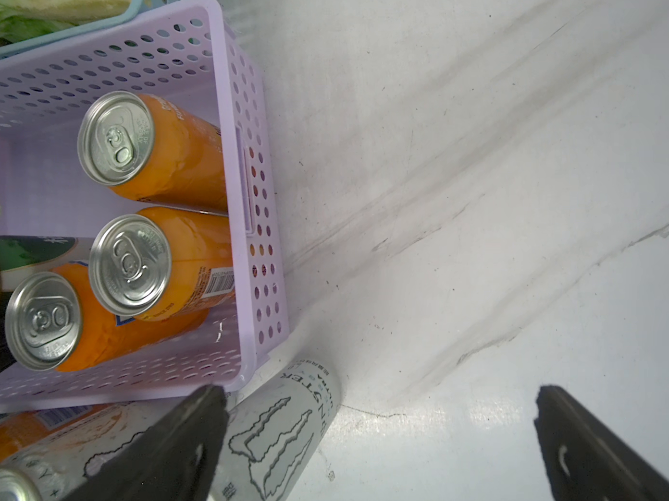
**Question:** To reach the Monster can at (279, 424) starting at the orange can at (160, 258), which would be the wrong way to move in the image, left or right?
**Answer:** left

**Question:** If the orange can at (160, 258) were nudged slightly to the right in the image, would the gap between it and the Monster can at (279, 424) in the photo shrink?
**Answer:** yes

